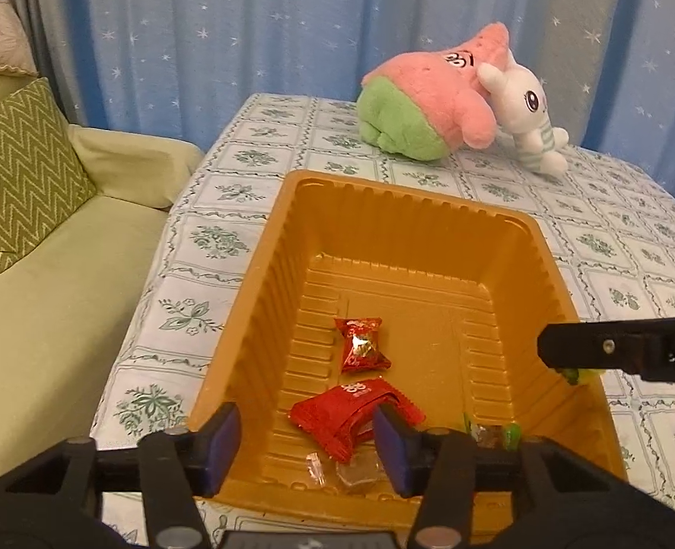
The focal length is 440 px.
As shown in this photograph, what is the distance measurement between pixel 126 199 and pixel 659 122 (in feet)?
4.216

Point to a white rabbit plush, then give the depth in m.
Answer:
[524,118], 0.531 m

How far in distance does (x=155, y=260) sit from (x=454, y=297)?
0.259 meters

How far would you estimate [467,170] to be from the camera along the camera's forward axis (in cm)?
56.5

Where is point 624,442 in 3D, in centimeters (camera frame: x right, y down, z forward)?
(21.7, 11.9, 26.2)

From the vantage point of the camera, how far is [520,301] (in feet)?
1.057

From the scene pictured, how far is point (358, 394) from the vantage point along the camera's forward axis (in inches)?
9.55

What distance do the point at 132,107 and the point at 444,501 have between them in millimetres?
1280

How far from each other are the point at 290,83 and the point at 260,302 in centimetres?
80.9

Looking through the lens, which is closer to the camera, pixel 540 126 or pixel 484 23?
pixel 540 126

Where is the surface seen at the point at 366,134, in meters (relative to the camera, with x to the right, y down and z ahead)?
(0.040, -0.187, 0.571)

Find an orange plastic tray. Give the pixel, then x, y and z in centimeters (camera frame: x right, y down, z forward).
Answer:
(256, 309), at (-4.4, 1.9, 23.6)

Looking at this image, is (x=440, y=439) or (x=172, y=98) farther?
(x=172, y=98)

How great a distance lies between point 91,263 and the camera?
0.839 meters

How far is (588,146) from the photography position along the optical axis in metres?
0.829

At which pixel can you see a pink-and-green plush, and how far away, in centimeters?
[425,106], 49.3 centimeters

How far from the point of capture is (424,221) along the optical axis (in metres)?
0.362

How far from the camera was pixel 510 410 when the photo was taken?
27.9cm

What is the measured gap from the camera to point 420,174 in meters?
0.528

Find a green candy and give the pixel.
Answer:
(493, 433)

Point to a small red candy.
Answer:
[362, 345]

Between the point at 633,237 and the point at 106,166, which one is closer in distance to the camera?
the point at 633,237

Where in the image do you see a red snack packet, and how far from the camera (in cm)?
(352, 413), 23.2 cm
